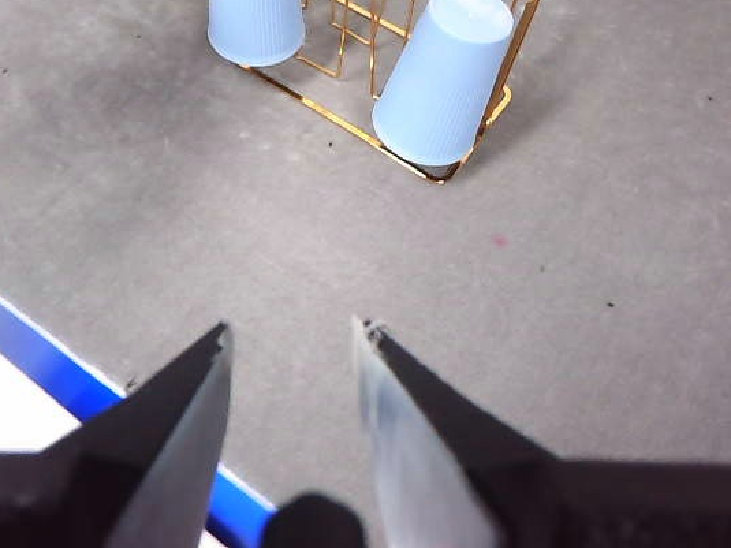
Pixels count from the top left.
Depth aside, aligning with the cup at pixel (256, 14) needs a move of 4cm to the left and 5cm up.
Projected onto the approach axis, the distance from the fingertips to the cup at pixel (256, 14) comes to 37cm.
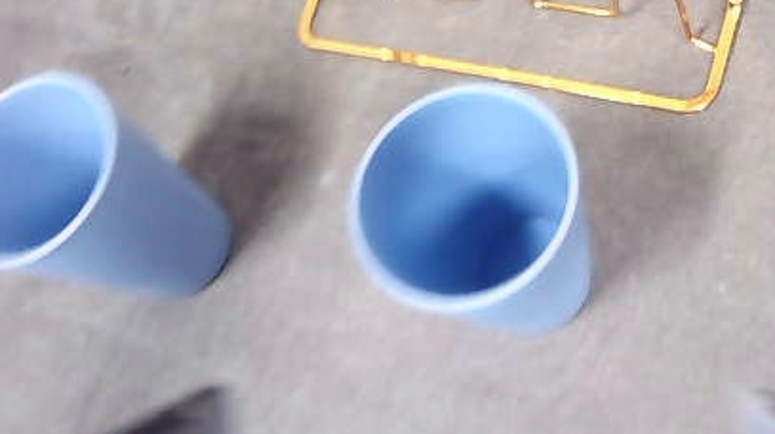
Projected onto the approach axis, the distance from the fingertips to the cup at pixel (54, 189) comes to 27cm.
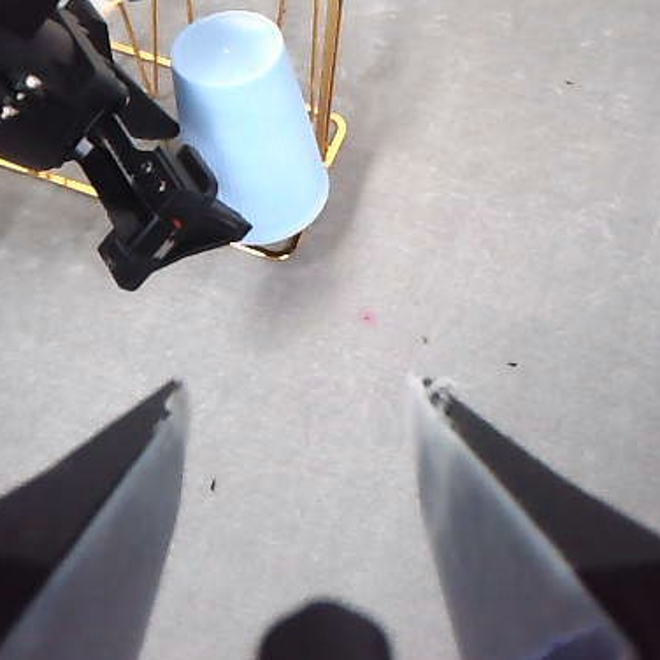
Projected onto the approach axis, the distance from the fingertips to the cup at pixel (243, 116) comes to 26cm.
